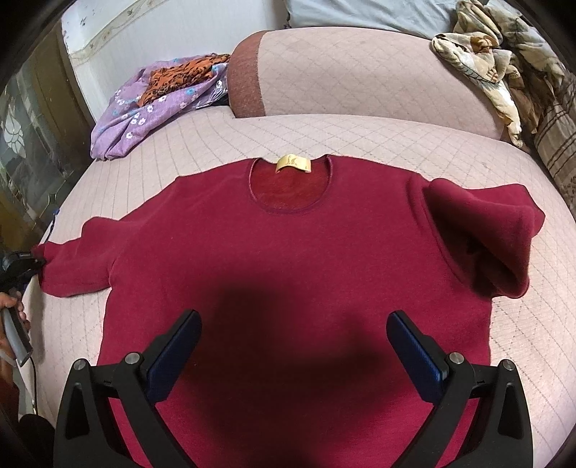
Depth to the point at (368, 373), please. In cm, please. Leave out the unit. 12.5
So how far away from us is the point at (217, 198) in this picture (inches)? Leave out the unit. 9.1
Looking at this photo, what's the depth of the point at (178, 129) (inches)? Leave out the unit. 15.8
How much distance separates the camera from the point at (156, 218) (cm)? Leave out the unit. 21.3
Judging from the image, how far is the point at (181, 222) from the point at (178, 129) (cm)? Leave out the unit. 33.7
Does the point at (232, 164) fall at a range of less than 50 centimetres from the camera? yep
